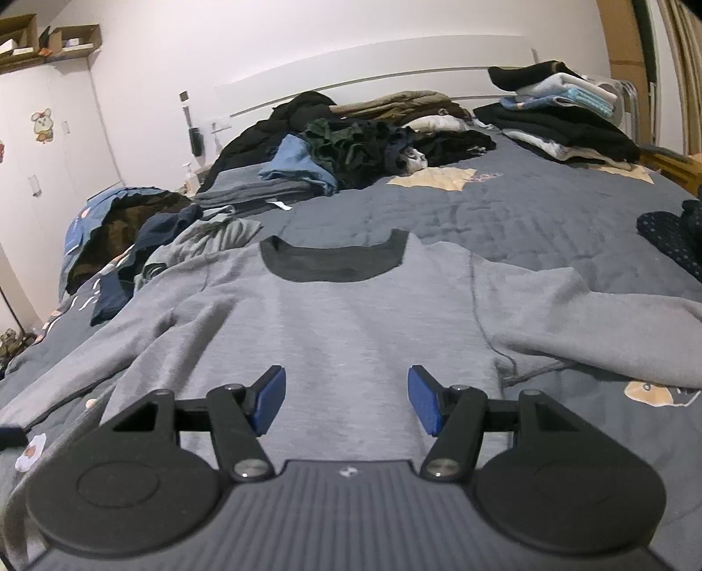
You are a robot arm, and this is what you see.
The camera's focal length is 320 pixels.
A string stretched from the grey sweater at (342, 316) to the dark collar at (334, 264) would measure 12 cm.
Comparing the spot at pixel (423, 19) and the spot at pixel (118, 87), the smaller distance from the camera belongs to the spot at pixel (423, 19).
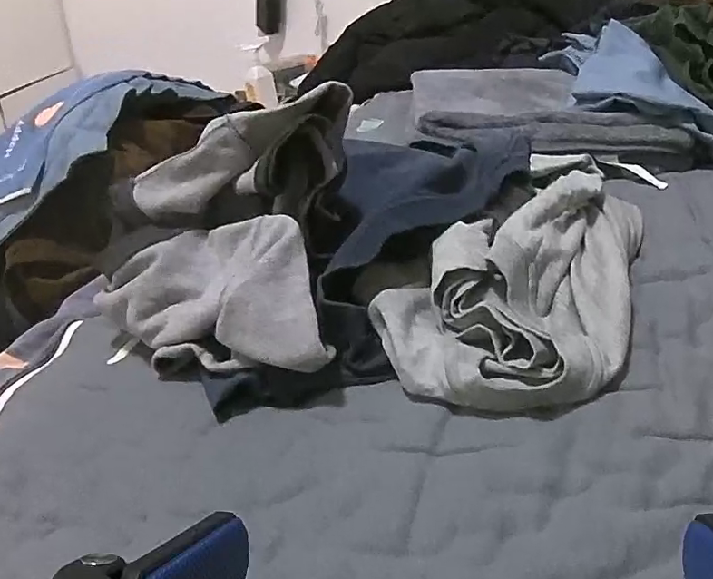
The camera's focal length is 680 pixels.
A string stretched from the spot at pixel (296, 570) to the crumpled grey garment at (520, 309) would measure 22 cm.
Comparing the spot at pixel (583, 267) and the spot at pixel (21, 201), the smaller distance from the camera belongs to the spot at pixel (583, 267).
